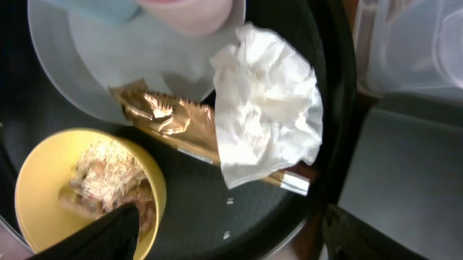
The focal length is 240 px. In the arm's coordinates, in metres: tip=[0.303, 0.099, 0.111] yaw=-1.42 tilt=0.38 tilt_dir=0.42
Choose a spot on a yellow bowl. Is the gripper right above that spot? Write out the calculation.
Yellow bowl: at (48, 223)
Where the gripper would land: (239, 177)
Offset right in the image ≈ -0.164 m
Offset up in the image ≈ -0.052 m
Image right, in the arm's axes = (cos(yaw), sin(yaw)) = (cos(-1.42), sin(-1.42)) = (0.150, -0.989)
Image up, in the arm's axes = (-sin(yaw), cos(yaw)) = (0.989, 0.150)
Move = offset right * image right + offset up * image up = -0.164 * (0.150, -0.989) + (-0.052) * (0.989, 0.150) = (-0.076, 0.154) m
New position = tip + move = (0.303, 0.099) + (-0.076, 0.154) = (0.227, 0.253) m
Distance to move = sqrt((-0.076)^2 + 0.154^2) = 0.172 m
Lined up (within 0.02 m)? 0.172 >= 0.02, so no
